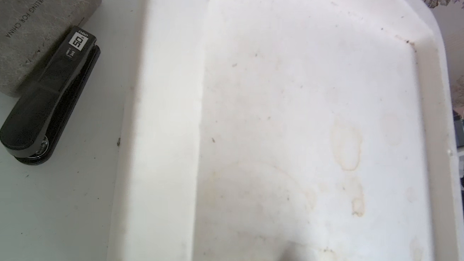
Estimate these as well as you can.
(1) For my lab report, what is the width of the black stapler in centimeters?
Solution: 5.2 cm
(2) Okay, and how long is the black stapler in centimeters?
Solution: 14.7 cm
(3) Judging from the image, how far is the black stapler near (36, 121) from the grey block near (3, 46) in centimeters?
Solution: 8.9 cm
